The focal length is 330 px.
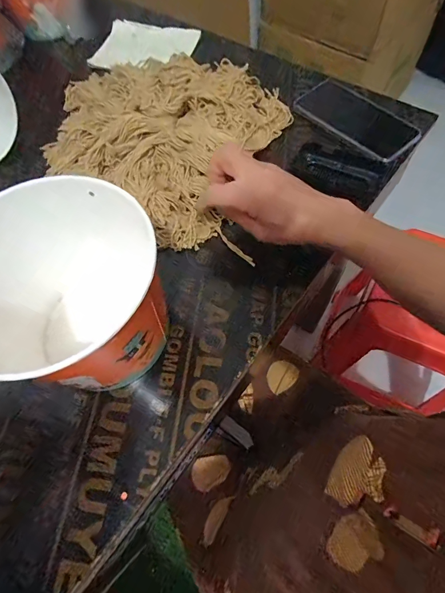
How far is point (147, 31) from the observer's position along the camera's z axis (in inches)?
22.68

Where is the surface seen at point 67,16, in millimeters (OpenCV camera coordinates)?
(-264, -479, 562)

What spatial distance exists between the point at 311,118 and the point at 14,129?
0.418 meters

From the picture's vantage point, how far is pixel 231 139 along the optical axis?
0.437 m

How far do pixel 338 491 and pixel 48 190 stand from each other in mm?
337

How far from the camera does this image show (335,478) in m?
0.278

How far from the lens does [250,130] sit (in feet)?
1.455

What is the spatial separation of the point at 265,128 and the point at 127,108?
191 millimetres

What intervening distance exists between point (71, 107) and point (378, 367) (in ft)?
3.788

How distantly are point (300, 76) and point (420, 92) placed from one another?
3.427 feet

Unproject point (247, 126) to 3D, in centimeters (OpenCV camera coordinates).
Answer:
(3.4, -22.9, 44.3)

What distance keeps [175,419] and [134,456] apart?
0.048 m

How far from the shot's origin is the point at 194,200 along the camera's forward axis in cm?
38.8

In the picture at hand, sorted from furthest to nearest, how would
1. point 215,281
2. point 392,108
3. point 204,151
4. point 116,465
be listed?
point 392,108
point 204,151
point 215,281
point 116,465

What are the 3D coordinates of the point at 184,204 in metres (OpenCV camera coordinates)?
(-0.044, -0.107, 0.383)

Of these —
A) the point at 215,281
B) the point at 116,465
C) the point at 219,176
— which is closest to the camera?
the point at 116,465

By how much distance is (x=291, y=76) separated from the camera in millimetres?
507

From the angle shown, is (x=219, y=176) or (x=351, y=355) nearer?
(x=219, y=176)

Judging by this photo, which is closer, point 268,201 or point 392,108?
point 268,201

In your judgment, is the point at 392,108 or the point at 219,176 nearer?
the point at 219,176

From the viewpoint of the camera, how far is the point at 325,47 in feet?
3.825

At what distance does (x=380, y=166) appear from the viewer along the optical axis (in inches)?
16.18

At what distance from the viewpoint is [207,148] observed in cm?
41.4
